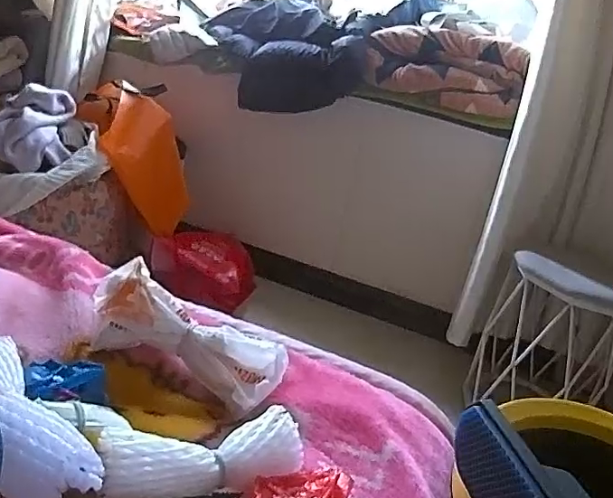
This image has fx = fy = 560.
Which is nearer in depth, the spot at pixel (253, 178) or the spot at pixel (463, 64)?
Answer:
The spot at pixel (463, 64).
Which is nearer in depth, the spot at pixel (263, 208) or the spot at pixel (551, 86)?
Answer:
The spot at pixel (551, 86).
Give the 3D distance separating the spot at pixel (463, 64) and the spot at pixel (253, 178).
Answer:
About 0.74 m.
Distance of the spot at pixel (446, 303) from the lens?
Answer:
About 1.66 m.
